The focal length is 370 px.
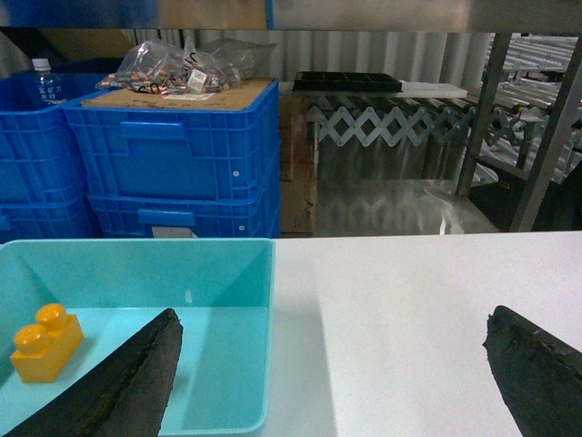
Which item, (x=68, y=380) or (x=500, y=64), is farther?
(x=500, y=64)

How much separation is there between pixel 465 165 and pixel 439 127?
0.274m

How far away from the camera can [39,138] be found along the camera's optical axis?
0.578 metres

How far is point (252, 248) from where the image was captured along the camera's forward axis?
0.434m

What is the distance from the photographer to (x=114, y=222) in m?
0.689

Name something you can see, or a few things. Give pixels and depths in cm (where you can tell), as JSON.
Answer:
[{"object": "blue box", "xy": [259, 301], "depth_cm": 46.8}, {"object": "shiny rail", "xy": [382, 14]}]

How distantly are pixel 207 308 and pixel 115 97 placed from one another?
1.511 feet

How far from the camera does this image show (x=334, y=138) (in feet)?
4.961

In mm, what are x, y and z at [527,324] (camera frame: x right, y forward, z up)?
(58, 90, -24)

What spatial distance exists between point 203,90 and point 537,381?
2.636 ft

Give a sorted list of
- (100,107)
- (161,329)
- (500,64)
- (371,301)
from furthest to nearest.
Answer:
(500,64)
(100,107)
(371,301)
(161,329)

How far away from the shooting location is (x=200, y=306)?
46.9cm

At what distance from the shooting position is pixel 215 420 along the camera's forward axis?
0.341 meters

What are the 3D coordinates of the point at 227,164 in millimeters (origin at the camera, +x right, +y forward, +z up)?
(-114, 618, 108)

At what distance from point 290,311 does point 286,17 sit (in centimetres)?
66.6

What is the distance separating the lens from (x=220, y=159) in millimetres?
615

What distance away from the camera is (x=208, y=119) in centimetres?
58.0

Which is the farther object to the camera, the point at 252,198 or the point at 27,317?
the point at 252,198
